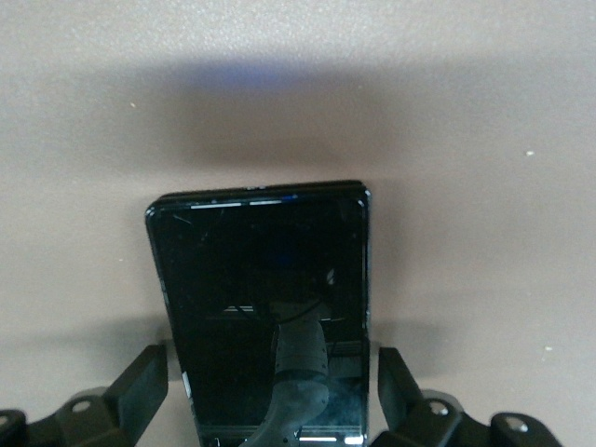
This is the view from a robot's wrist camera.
distance camera the black phone located at (265, 297)
No need to be exact.
=> Roughly 13 centimeters
What's the distance from my viewpoint to the spot at (548, 355)? No need to be exact.
=> Roughly 15 centimeters
Compute the depth of the spot at (413, 166) in camera coordinates. No need to be exact.
=> Roughly 12 centimeters
